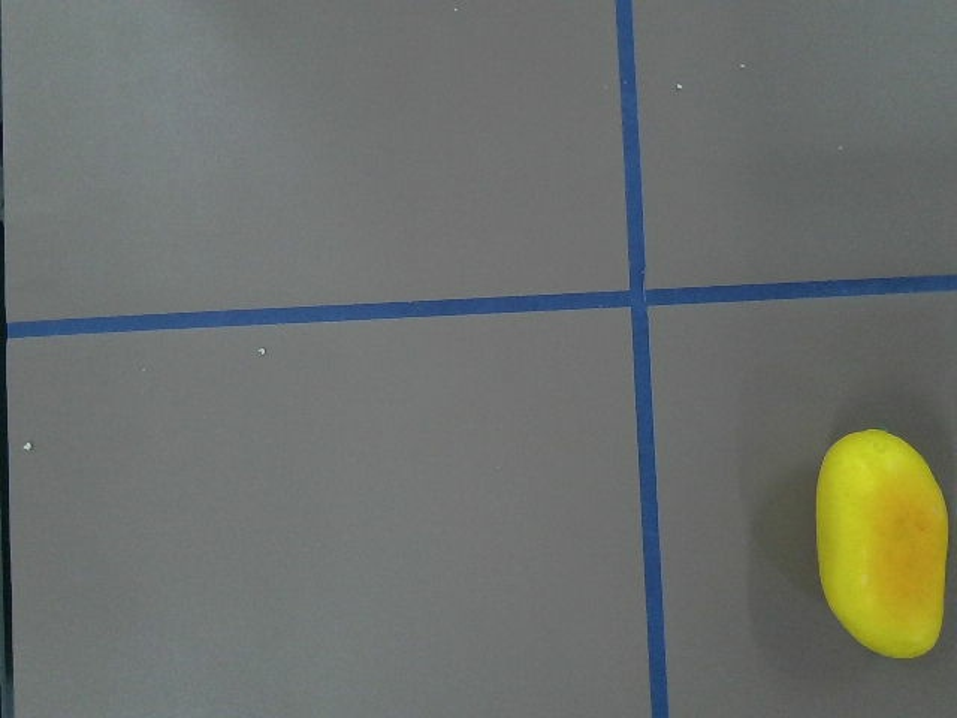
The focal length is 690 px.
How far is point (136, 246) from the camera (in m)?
0.440
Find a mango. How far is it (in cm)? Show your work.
Position in the image: (882, 542)
Opposite edges: (882, 431), (882, 654)
Apparent size = 654 - 431 = 223 px
Physical size ~ 12.0 cm
Distance from the camera = focal length * physical size / apparent size = 690 * 12.0 / 223 = 37.1 cm
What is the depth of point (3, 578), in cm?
43.9
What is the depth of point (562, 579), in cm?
41.7
